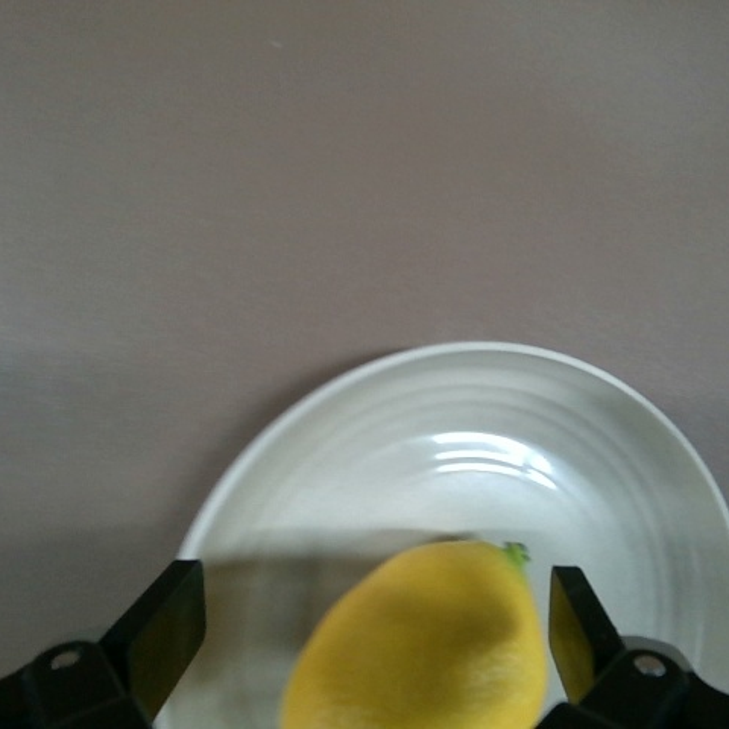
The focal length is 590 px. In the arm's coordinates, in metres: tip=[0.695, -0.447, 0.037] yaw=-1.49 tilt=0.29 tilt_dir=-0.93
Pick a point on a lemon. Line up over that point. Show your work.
Lemon: at (432, 646)
Going straight down, the gripper lands at: (377, 593)
Offset right in the image ≈ 0.009 m
Offset up in the image ≈ -0.007 m
Image right, in the arm's axes = (cos(yaw), sin(yaw)) = (cos(-1.49), sin(-1.49)) = (0.081, -0.997)
Image up, in the arm's axes = (-sin(yaw), cos(yaw)) = (0.997, 0.081)
Move = offset right × image right + offset up × image up = 0.009 × (0.081, -0.997) + (-0.007) × (0.997, 0.081) = (-0.006, -0.010) m
Target = tip + move = (0.695, -0.447) + (-0.006, -0.010) = (0.689, -0.457) m
Distance to move = √((-0.006)² + (-0.010)²) = 0.012 m
Lined up before moving (within 0.02 m)? 0.012 < 0.02, so yes
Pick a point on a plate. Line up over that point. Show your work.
Plate: at (495, 441)
Going straight down, the gripper lands at: (377, 593)
Offset right in the image ≈ 0.045 m
Offset up in the image ≈ 0.039 m
Image right, in the arm's axes = (cos(yaw), sin(yaw)) = (cos(-1.49), sin(-1.49)) = (0.081, -0.997)
Image up, in the arm's axes = (-sin(yaw), cos(yaw)) = (0.997, 0.081)
Move = offset right × image right + offset up × image up = 0.045 × (0.081, -0.997) + 0.039 × (0.997, 0.081) = (0.043, -0.042) m
Target = tip + move = (0.695, -0.447) + (0.043, -0.042) = (0.738, -0.489) m
Distance to move = √(0.043² + (-0.042)²) = 0.060 m
Lined up before moving (within 0.02 m)? 0.060 ≥ 0.02, so no
